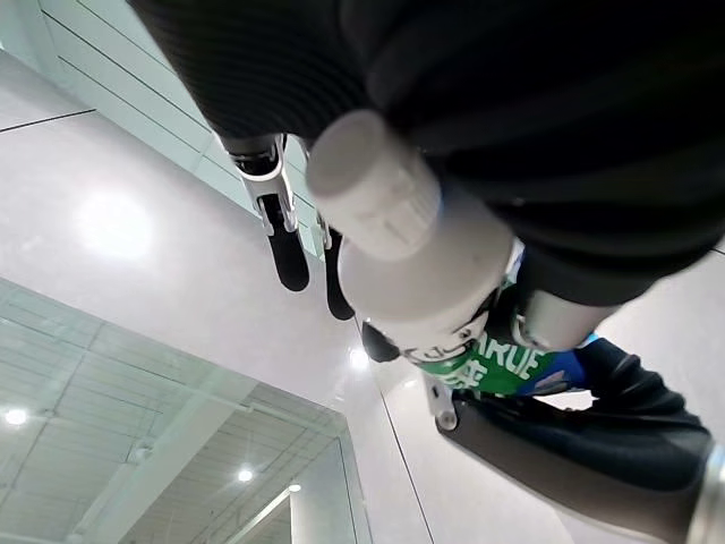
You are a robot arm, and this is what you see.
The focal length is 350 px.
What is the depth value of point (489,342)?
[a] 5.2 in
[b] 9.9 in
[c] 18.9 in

[a] 5.2 in

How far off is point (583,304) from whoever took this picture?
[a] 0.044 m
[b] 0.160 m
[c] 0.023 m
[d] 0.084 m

[d] 0.084 m

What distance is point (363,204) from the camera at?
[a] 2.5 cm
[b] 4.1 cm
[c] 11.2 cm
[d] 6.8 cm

[d] 6.8 cm

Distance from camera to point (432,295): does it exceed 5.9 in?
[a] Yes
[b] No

[b] No

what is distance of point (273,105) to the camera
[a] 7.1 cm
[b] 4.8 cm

[a] 7.1 cm

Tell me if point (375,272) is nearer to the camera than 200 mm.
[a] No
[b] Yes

[b] Yes

